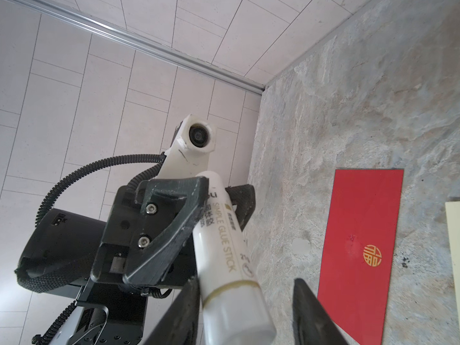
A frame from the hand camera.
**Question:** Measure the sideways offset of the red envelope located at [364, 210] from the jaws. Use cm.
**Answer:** Roughly 18.3 cm to the right.

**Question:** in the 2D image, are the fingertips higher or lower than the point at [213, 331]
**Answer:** In the 2D image, the fingertips appear higher than the point at [213, 331].

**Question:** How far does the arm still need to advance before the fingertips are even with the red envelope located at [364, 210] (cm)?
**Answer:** The red envelope located at [364, 210] is 19.0 cm ahead.

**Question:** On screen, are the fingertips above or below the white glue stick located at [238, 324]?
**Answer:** In the image, the fingertips are above the white glue stick located at [238, 324].

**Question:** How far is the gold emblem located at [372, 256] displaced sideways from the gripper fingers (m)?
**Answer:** Probably 0.179 m to the right.

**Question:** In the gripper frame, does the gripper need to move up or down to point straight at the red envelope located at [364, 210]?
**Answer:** For pointing at the red envelope located at [364, 210], the required vertical shift in the end effector's frame is down.

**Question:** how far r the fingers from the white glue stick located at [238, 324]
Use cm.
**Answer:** About 1.9 cm straight-line.

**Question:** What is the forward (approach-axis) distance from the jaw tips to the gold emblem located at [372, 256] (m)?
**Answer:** Roughly 0.145 m ahead of the tips.

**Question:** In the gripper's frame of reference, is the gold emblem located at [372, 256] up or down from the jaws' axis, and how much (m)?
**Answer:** The TCP, moving up or down in the gripper's frame to center on the gold emblem located at [372, 256], needs to go 0.141 m down.

